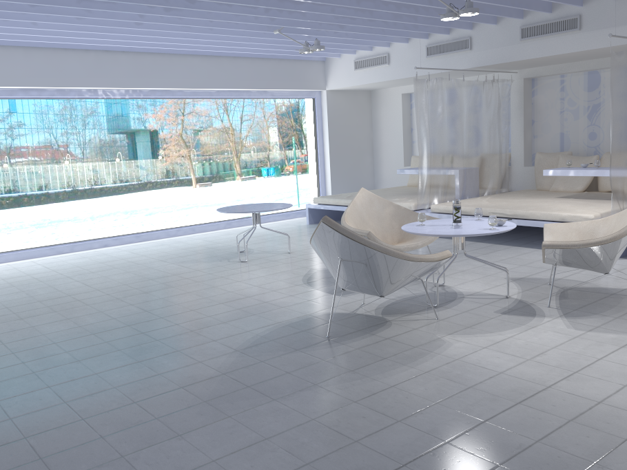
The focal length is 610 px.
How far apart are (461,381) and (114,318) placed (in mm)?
2643

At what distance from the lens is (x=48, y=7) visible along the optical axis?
541 centimetres

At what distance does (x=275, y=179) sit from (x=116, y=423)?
891 centimetres

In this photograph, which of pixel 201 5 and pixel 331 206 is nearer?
pixel 201 5

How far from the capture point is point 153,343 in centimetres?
388

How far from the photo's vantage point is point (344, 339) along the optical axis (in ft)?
12.3

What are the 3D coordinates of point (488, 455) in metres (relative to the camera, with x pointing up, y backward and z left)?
(-0.84, -2.32, -0.66)

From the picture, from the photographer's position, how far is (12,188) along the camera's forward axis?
8620 millimetres

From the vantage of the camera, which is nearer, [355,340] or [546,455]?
[546,455]

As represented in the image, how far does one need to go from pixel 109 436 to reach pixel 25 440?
0.37 meters

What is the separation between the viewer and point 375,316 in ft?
13.8

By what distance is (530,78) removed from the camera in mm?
8262

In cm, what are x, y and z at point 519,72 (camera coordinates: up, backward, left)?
(218, -818, -277)

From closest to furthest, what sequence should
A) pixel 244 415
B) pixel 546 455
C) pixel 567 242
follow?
pixel 546 455 → pixel 244 415 → pixel 567 242

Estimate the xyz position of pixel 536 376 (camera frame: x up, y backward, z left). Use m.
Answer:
(-0.70, -3.02, -1.10)

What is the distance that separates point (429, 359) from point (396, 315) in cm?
86

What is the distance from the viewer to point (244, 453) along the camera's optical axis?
2.43m

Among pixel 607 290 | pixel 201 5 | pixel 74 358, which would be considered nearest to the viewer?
pixel 74 358

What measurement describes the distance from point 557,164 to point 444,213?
1965mm

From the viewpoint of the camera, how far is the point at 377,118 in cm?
1035

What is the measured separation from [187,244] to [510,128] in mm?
4531

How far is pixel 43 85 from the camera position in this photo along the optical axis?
7.10 metres

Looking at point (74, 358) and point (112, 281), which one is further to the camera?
point (112, 281)
